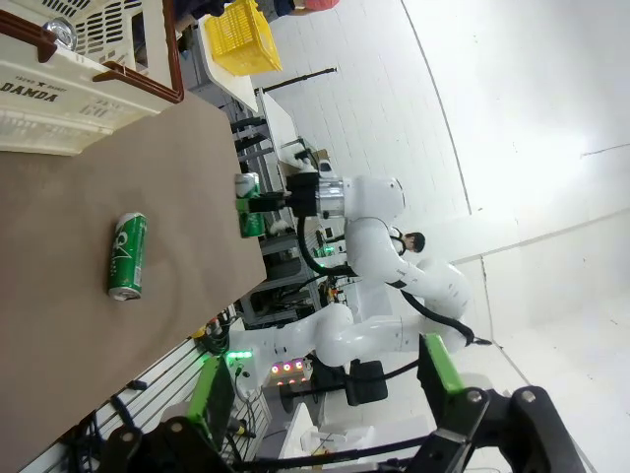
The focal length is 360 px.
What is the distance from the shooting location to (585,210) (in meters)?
2.962

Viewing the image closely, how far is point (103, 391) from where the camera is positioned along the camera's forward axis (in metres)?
0.425

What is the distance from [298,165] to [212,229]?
68.13 inches

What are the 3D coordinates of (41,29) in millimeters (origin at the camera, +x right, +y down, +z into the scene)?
(-195, -157, 170)

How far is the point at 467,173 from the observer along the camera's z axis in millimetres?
3225

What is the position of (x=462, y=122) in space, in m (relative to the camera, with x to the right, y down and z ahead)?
(1.486, -1.186, 3.136)

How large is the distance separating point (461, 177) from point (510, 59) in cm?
137.8

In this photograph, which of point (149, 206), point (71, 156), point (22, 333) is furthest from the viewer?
point (149, 206)

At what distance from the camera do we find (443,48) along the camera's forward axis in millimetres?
3007

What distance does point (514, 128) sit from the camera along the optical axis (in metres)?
3.015

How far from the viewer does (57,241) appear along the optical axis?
424mm

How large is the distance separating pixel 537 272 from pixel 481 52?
2334 mm

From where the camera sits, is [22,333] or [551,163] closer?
[22,333]

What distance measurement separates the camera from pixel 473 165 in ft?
10.469

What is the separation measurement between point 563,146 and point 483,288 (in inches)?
67.69

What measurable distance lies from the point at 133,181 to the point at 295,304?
231.0cm

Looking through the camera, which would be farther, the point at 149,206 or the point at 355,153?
the point at 355,153

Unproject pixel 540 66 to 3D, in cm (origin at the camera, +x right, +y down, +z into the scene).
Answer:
(236.0, -181.5, 278.5)

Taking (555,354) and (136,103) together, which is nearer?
(136,103)

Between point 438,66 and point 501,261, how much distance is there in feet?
6.773

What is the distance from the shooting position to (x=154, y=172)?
71.1 cm

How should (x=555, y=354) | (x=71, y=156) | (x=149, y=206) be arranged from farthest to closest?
(x=555, y=354) > (x=149, y=206) > (x=71, y=156)

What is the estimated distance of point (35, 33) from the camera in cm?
16.5
